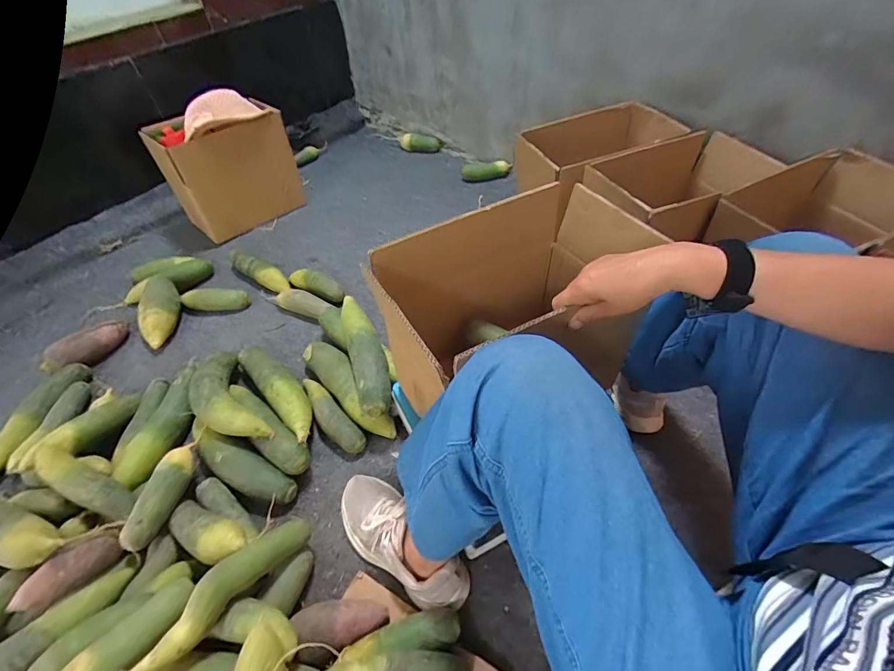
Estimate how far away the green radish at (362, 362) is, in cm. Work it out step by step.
Edge pixels: (351, 296), (381, 415)
Physical span ≈ 23.2 cm
Span in pixels = √((381 - 351)² + (415 - 296)²) = 123 px
Focal length ≈ 410 px
Depth = focal length × physical span / span in pixels = 410 × 23.2 / 123 = 77.3 cm
